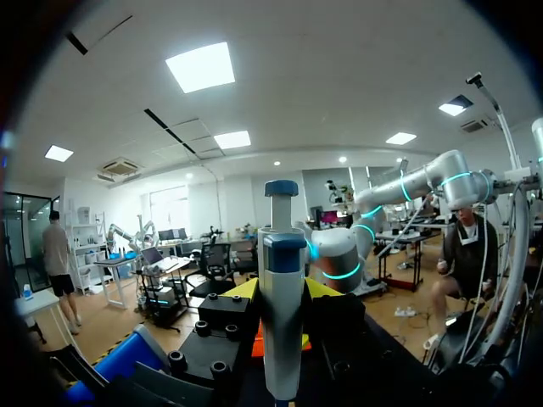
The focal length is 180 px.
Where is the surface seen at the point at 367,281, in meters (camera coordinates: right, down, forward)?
(1.240, 0.978, 2.196)

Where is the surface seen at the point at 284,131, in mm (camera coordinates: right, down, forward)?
(87, -1437, 3011)

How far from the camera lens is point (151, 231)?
2.83 meters

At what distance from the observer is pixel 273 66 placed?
138.4 cm

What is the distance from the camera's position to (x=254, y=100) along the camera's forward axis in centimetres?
196.8

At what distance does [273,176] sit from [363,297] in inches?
164.90

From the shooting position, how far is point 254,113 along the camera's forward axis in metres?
2.27

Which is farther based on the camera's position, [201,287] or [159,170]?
[159,170]

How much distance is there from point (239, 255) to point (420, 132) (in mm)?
4656

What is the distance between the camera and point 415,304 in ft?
4.59

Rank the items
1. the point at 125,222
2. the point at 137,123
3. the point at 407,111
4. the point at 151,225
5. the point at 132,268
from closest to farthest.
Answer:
1. the point at 137,123
2. the point at 407,111
3. the point at 151,225
4. the point at 132,268
5. the point at 125,222

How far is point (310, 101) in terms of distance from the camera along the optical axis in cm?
210.4

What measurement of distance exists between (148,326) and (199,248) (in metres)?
3.44

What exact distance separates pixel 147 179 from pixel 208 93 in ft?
11.06

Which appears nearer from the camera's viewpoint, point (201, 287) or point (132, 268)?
point (201, 287)

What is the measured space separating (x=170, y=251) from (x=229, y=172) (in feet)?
9.60

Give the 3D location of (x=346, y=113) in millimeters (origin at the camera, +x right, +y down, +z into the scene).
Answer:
(1063, -1575, 2423)

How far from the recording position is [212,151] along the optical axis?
3.37 metres

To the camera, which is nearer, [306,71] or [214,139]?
[306,71]

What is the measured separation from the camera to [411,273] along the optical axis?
7.447ft

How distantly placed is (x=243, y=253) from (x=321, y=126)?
8.671 feet

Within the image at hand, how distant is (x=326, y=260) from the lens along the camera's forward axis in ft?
1.32

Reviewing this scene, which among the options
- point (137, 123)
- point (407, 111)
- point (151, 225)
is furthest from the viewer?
point (151, 225)
